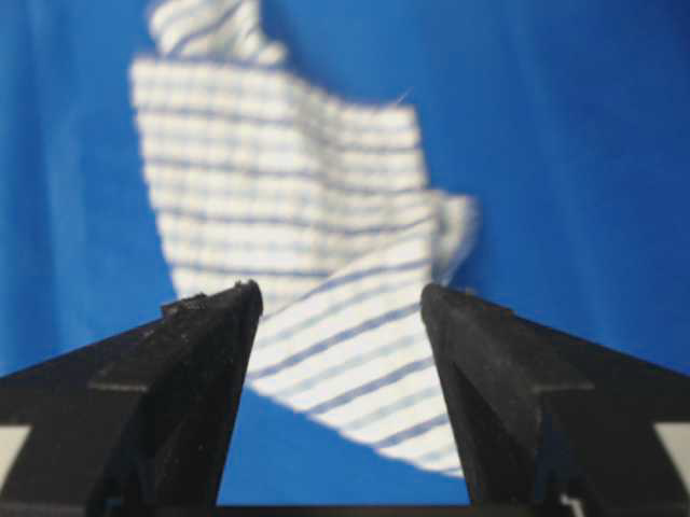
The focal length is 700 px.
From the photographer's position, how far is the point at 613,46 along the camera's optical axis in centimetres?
41.9

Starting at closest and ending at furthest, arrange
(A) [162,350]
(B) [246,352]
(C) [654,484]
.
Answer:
(C) [654,484] < (A) [162,350] < (B) [246,352]

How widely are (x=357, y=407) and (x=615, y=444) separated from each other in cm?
27.3

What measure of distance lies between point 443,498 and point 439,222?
14.1 cm

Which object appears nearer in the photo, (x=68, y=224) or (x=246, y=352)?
(x=246, y=352)

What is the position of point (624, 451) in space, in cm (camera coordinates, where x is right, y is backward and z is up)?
(3.1, -7.7, -2.0)

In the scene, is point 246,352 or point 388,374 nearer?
point 246,352

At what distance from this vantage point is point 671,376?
9.0 cm

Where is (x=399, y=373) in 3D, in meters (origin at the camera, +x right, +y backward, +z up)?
(0.029, -0.346, -0.052)

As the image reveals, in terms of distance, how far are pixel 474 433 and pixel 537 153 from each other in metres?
0.307

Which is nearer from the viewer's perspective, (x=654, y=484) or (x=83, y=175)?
(x=654, y=484)

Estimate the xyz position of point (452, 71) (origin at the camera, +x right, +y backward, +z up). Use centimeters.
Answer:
(6.5, -41.0, 11.6)

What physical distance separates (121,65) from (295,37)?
0.101m

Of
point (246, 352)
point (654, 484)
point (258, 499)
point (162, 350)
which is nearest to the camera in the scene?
point (654, 484)

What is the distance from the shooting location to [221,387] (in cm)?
13.0

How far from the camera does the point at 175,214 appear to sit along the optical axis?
1.225 ft

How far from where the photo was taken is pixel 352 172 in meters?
0.378

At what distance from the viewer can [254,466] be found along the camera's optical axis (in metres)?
0.345

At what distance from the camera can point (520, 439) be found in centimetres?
9.5

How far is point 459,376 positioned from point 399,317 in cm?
21.6

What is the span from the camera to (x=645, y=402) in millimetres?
82

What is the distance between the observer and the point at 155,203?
375 millimetres

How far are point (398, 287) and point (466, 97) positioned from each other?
0.132 meters
